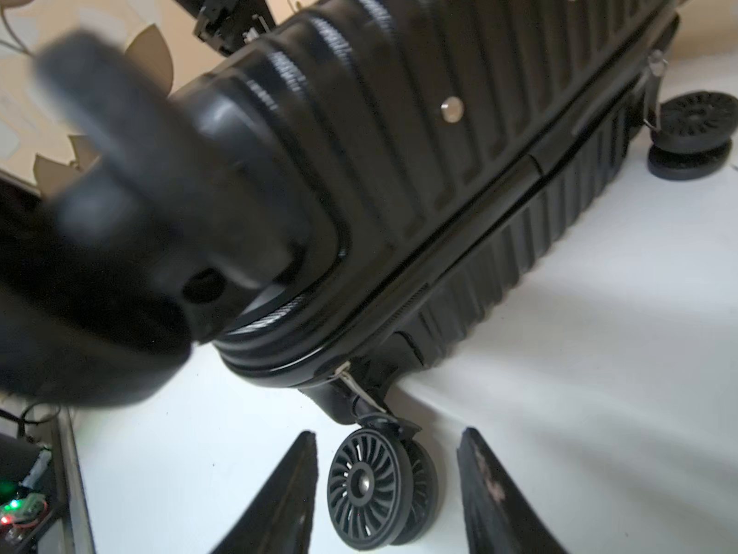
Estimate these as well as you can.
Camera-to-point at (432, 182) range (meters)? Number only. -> 0.143
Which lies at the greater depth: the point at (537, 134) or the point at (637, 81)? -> point at (637, 81)
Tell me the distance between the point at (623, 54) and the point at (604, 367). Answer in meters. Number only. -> 0.183
